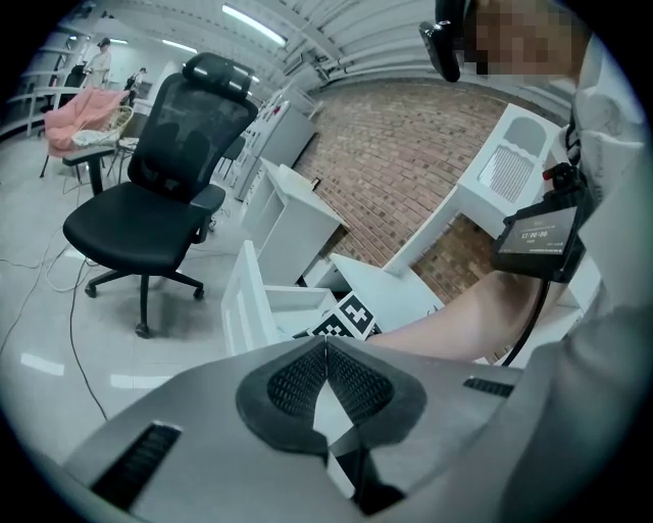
Prompt: If I'm looking through this camera, how far away is the surface at 222,223? [centimetres]
Response: Its depth is about 143.6 centimetres.

Prompt: How far away does the surface at 461,231 sit from the point where this was shot? [centimetres]
Response: Around 69.2 centimetres.

Prompt: What is the direct line distance between the surface at 208,173 and the surface at 318,197? [centimetres]
Response: Somewhere around 107.0 centimetres.

Prompt: The surface at 222,223 and the surface at 418,260: distance? [centimetres]
Response: Best guess: 179.7 centimetres.

Prompt: The surface at 465,252 nearer to the lens than the surface at 318,197? Write 1 for yes and 0 for no.
Response: 1

Prompt: How much is the distance from the surface at 331,192 to the surface at 461,231? [centimetres]
Response: Somewhere around 118.1 centimetres.

Prompt: depth from camera for the surface at 418,260
[centimetres]
Response: 84.7 centimetres, roughly.

